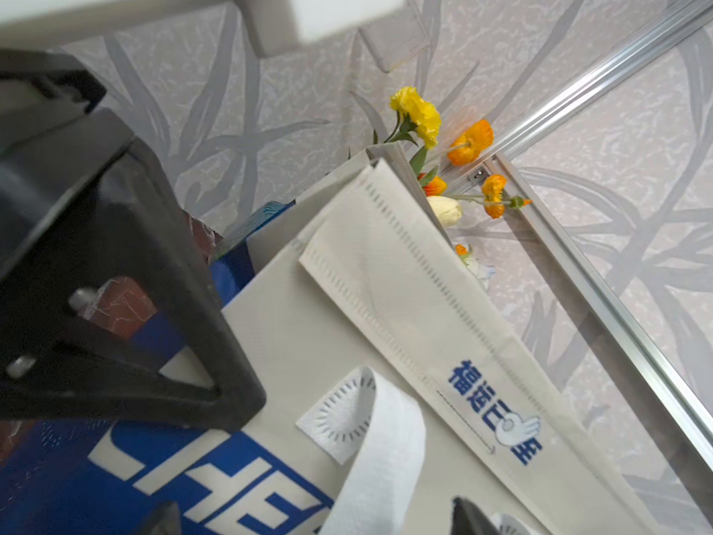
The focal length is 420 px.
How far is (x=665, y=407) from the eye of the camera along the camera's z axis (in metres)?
0.473

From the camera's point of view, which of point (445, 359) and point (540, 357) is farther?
point (540, 357)

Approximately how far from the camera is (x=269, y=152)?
0.608 m

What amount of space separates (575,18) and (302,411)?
0.682 metres

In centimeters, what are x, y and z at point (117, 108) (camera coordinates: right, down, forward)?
(-29.7, -18.4, 49.4)

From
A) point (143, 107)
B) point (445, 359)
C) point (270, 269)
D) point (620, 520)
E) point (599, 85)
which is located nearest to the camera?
point (270, 269)

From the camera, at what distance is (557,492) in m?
0.171

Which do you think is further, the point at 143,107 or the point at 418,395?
the point at 143,107

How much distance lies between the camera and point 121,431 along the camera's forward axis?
0.392ft

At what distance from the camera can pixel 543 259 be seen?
637mm

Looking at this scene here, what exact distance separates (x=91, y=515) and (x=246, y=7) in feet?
0.460

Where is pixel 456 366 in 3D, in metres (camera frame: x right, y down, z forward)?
(0.033, 0.031, 0.144)

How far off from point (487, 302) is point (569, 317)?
510mm

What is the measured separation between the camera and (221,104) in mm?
538

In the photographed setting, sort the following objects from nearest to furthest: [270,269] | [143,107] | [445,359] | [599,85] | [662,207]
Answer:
[270,269]
[445,359]
[143,107]
[662,207]
[599,85]

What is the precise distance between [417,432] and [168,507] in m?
0.075

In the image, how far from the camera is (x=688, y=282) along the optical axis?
0.543 metres

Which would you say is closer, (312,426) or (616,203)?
(312,426)

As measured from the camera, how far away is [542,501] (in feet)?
0.555

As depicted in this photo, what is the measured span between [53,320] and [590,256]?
25.48 inches

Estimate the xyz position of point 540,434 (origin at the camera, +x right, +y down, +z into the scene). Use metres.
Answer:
(0.067, 0.058, 0.162)

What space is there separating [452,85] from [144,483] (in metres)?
0.627

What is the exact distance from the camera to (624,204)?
0.612 m
